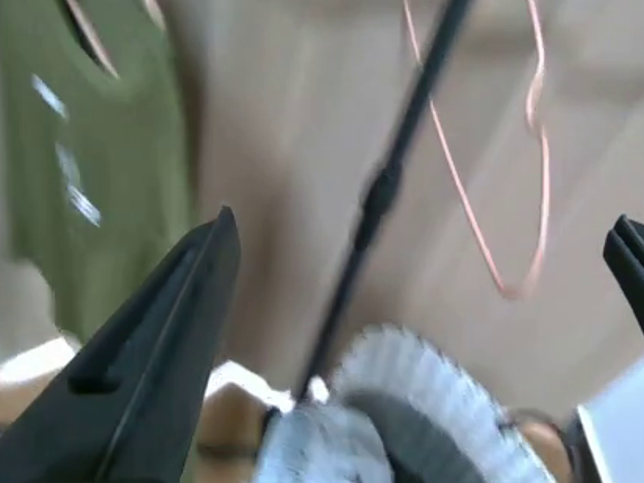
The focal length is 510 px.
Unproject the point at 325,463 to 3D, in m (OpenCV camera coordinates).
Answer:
(0.006, 0.229, 0.518)

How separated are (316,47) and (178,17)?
152 millimetres

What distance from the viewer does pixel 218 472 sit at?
1013 millimetres

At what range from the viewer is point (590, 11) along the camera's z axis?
57.7 cm

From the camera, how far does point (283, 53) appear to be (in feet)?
2.00

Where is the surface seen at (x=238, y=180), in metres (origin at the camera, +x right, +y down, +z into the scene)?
(-0.116, -0.087, 0.756)

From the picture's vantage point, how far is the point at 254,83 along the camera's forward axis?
2.099ft

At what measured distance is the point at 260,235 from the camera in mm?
839

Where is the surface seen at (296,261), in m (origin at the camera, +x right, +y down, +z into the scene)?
(-0.040, 0.036, 0.884)

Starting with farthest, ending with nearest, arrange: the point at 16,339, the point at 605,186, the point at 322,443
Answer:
the point at 16,339 → the point at 605,186 → the point at 322,443

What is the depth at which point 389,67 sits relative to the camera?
619mm

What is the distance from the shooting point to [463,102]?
665 mm

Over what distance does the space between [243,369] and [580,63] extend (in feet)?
2.89

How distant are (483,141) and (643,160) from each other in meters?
0.24

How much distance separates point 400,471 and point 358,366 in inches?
9.68

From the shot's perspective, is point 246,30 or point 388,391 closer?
point 246,30

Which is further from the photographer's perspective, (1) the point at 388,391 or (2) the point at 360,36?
(1) the point at 388,391

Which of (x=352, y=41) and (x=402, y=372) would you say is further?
(x=402, y=372)

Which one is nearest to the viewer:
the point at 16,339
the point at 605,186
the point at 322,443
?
the point at 322,443

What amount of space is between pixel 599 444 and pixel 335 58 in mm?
1065

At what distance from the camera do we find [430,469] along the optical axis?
0.87 meters

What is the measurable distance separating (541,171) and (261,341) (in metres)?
0.65

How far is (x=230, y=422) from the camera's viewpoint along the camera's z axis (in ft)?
3.53
